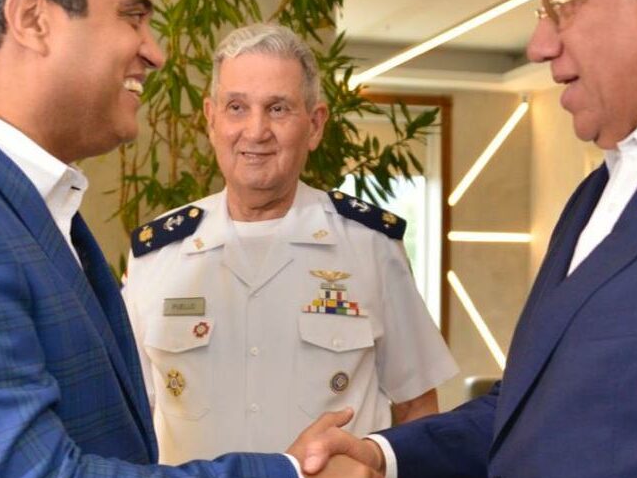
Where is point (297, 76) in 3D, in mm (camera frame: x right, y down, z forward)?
(-47, -365, 2352)

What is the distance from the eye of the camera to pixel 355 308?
2350mm

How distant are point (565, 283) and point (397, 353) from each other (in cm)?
115

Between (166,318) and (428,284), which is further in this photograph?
(428,284)

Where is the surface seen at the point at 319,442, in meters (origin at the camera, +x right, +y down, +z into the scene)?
(0.00, 0.31, 1.59)

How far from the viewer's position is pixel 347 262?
2415mm

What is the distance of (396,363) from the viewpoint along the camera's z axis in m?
2.41

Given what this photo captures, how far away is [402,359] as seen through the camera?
241 centimetres

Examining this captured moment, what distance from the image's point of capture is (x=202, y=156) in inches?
149

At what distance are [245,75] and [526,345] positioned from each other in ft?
3.92

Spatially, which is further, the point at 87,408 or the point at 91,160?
the point at 91,160

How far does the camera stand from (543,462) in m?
1.26

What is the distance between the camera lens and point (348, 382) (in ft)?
7.62

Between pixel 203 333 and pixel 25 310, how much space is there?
3.58ft

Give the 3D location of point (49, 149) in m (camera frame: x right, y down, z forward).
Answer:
(-0.37, -0.12, 1.44)

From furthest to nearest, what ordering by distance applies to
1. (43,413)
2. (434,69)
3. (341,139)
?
(434,69), (341,139), (43,413)

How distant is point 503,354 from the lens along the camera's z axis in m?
12.8

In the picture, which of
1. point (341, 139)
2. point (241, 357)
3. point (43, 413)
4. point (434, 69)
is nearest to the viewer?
point (43, 413)

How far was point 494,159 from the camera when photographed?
13043 millimetres

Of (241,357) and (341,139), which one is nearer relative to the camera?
(241,357)

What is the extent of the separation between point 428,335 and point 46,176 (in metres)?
1.24

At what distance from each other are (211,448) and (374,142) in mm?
1946

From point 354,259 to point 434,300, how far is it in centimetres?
1048
